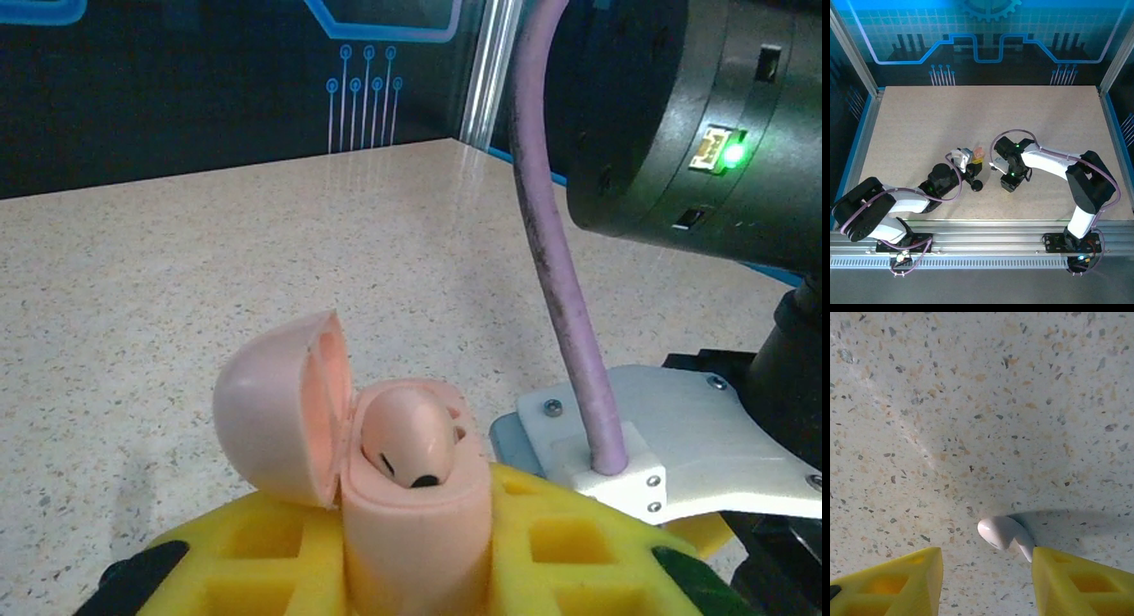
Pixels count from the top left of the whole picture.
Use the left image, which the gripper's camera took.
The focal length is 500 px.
**Question:** For a 30 mm opening, is the pink earbud at (408, 441) narrow enough?
[A] Yes
[B] No
**Answer:** [A]

**Question:** What is the distance between the camera and the lid at (276, 411)?
[A] 214 mm
[B] 112 mm
[C] 31 mm
[D] 58 mm
**Answer:** [D]

